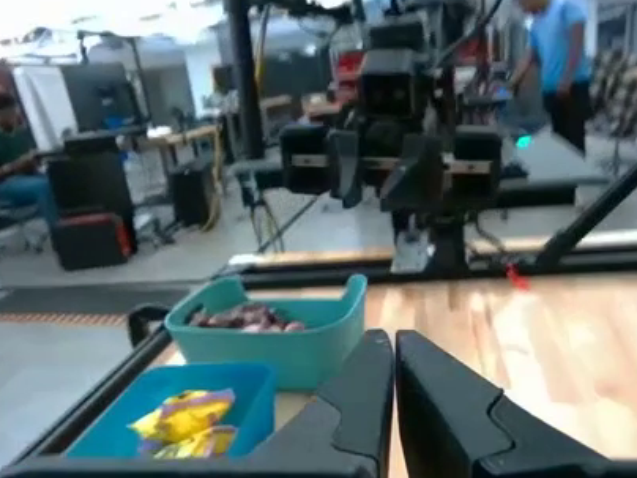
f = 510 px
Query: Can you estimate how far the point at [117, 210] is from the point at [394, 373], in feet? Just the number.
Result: 14.8
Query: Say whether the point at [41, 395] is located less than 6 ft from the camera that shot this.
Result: No.
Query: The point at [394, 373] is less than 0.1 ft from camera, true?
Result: No.
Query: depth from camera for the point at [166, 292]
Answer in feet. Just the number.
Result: 11.1
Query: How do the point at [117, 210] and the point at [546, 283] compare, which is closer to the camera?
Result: point at [546, 283]
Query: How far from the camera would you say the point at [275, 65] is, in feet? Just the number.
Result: 15.2
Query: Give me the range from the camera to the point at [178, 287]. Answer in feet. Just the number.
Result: 11.2
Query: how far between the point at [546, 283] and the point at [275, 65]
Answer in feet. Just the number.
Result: 14.2
